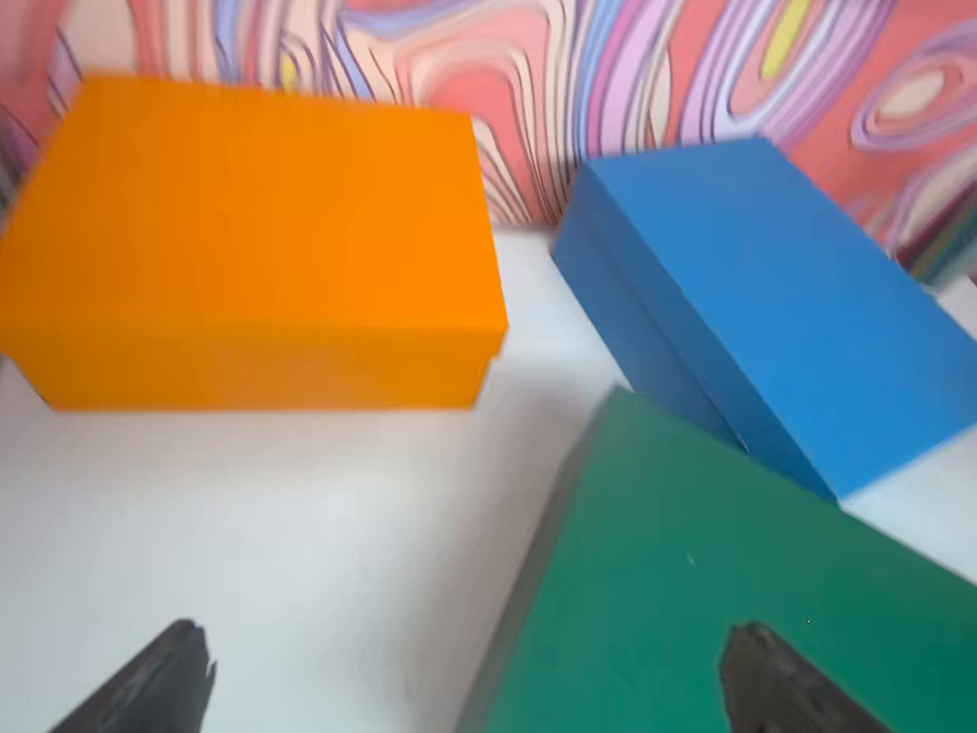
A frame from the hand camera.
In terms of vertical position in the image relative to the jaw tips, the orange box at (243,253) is further up.
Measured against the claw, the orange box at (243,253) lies left.
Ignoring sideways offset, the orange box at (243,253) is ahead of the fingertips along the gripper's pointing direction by 0.294 m.
